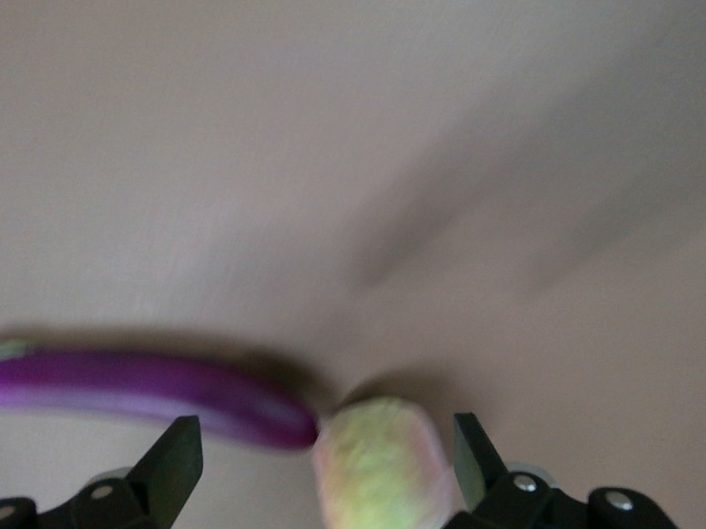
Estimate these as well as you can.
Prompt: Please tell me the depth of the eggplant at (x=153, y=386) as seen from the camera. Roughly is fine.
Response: 24 cm

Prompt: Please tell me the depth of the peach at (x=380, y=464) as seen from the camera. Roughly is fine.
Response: 20 cm

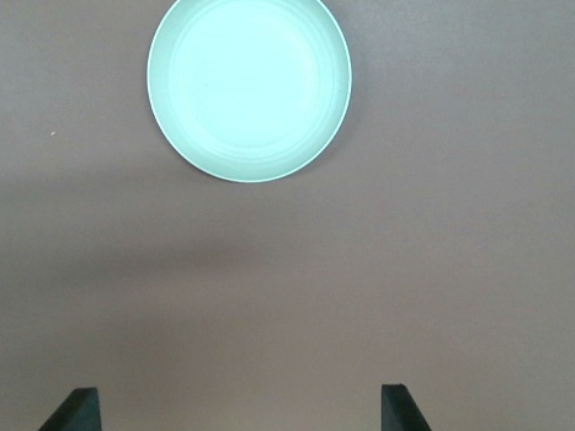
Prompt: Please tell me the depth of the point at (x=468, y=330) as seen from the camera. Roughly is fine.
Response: 62 cm

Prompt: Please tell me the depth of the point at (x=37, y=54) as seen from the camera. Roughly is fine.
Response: 53 cm

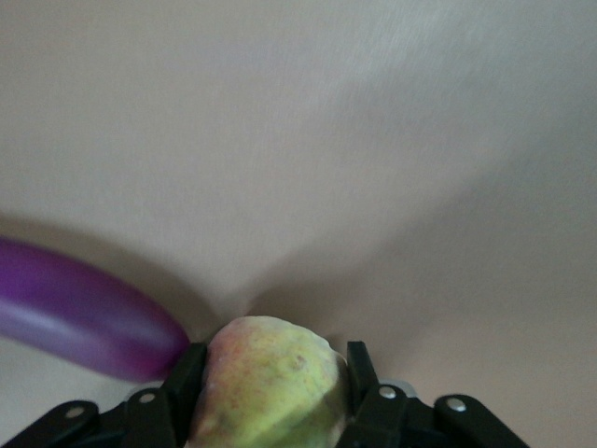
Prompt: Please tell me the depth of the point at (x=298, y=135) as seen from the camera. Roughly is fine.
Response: 16 cm

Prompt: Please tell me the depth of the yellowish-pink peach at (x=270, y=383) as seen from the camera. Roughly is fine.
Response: 12 cm

